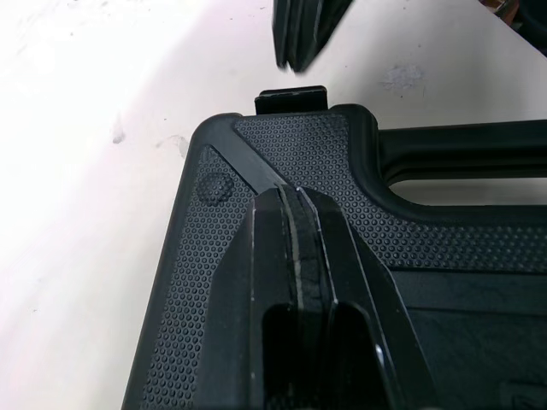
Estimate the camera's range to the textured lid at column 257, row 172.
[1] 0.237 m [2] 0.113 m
2
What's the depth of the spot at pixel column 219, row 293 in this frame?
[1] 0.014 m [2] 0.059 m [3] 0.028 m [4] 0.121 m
2
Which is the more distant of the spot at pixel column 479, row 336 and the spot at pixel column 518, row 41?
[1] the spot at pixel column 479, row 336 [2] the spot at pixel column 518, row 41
2
